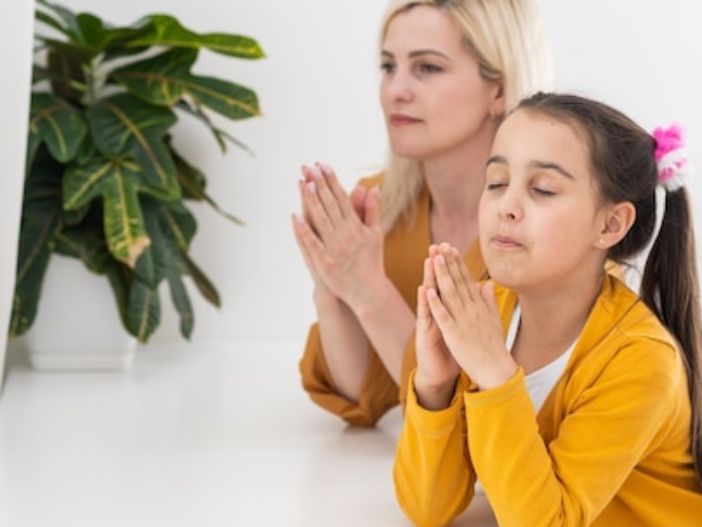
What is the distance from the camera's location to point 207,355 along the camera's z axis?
2684 mm

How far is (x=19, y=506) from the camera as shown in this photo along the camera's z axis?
159 centimetres

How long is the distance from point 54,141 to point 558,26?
109 cm

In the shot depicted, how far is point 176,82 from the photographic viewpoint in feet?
8.21

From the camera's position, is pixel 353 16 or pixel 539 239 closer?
pixel 539 239

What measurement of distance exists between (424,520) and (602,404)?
0.22m

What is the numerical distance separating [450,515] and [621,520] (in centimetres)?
18

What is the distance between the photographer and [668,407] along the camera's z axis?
1.42 metres

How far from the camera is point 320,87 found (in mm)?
2843

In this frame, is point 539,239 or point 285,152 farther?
point 285,152

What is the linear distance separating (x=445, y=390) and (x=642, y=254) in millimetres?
304

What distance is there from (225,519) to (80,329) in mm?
995

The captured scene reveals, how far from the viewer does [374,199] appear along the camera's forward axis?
1976mm

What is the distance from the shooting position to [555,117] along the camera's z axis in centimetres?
148

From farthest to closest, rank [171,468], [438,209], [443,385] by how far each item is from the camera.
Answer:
1. [438,209]
2. [171,468]
3. [443,385]

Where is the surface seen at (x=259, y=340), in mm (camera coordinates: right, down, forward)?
(-182, 153, 2863)

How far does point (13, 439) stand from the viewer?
1930 mm

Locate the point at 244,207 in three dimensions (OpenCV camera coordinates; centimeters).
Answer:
(-21, -11, 283)

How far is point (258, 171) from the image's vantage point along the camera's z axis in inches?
111

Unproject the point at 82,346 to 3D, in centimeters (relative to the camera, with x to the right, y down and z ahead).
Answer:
(-46, 14, 247)

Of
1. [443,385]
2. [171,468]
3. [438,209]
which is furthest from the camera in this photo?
[438,209]

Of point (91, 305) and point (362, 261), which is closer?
point (362, 261)

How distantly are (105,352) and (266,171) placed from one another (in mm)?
552
